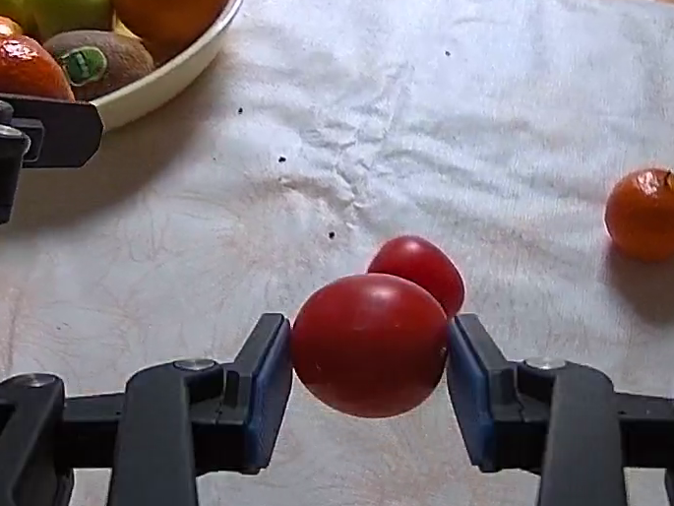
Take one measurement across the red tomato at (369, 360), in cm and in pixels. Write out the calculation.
Physical size ≈ 2.7 cm
Endpoints: (369, 274), (369, 417)
Size in pixels = 417 - 274 = 143 px
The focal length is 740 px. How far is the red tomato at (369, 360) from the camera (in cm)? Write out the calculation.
Depth = focal length × physical size / size in pixels = 740 × 2.7 / 143 = 14.0 cm
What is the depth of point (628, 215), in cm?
26.8
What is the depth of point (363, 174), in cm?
32.3
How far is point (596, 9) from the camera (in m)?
0.41
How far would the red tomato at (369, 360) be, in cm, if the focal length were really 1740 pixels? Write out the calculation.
Depth = focal length × physical size / size in pixels = 1740 × 2.7 / 143 = 32.9 cm
